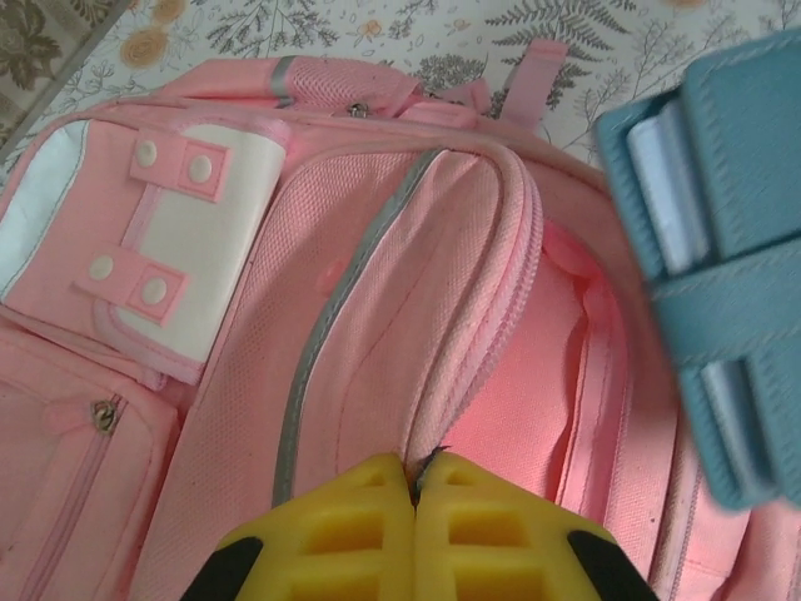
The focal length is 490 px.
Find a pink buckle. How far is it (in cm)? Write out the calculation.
Location: (179, 163)
Edge pixels: (172, 190), (186, 138)
Size in pixels = √((186 − 172)² + (190 − 138)²) = 54 px
Physical size ≈ 2.4 cm
Depth = focal length × physical size / size in pixels = 490 × 2.4 / 54 = 21.8 cm
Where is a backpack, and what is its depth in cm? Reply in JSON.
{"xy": [284, 269], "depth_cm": 19.1}
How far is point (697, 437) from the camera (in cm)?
11.8
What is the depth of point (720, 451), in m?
0.12
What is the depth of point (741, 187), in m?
0.10
